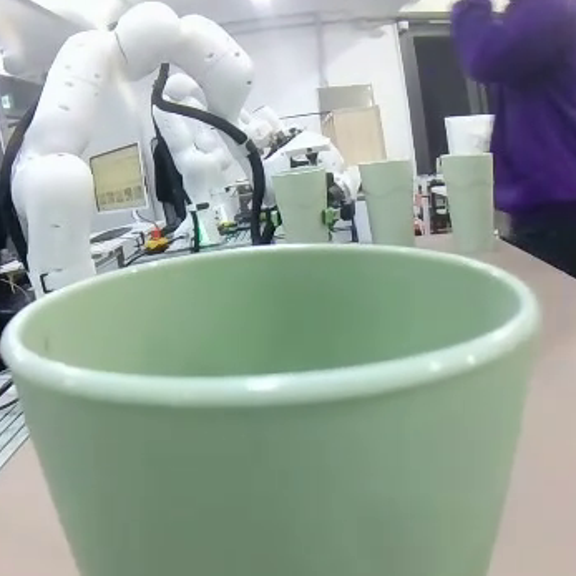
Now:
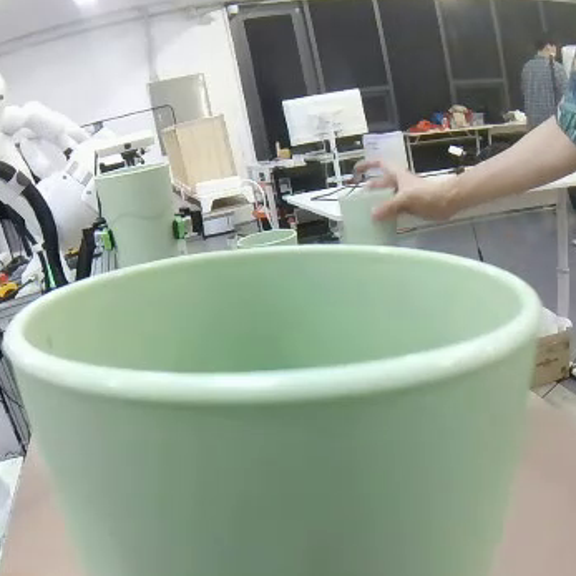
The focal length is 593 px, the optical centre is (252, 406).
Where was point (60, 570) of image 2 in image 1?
hidden
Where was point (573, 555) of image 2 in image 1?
out of view
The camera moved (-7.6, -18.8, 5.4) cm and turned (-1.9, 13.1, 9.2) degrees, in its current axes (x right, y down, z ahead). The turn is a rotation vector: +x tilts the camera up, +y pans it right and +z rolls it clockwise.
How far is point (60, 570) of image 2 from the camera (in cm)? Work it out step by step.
In image 1: hidden, so can't triangulate
Estimated depth: about 53.0 cm
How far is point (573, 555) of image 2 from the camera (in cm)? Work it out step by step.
In image 1: out of view, so can't triangulate
Estimated depth: about 41.4 cm
